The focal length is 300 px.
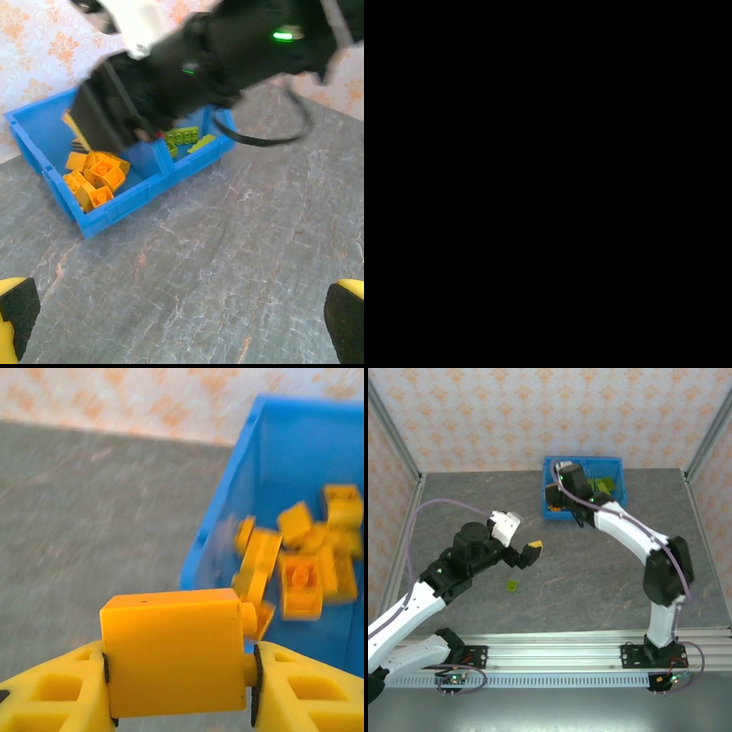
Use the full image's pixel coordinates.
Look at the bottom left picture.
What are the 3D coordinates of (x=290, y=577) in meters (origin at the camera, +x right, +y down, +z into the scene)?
(0.099, 0.025, 0.269)

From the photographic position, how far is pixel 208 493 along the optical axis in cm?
38.3

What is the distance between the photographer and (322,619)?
0.929ft

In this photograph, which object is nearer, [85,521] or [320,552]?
[320,552]

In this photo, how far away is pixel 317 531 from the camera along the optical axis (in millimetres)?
303

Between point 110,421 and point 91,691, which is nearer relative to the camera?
point 91,691

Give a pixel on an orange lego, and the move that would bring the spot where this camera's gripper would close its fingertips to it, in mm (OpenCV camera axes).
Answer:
(169,648), offset (-5, -8, -14)

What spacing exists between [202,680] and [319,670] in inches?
1.18

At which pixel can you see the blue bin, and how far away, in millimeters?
(298,451), 311 millimeters

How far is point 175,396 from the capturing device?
1.283 feet

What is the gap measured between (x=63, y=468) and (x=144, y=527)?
18.3 centimetres

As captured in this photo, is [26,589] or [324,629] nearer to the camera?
[324,629]

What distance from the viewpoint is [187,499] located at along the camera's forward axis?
385 mm

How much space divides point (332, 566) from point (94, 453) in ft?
1.22

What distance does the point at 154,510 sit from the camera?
0.39 meters

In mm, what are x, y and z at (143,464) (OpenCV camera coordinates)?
(-57, -124, 430)

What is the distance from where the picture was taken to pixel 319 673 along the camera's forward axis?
70mm

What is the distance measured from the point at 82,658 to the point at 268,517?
30.3cm

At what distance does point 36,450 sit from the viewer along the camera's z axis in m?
0.49
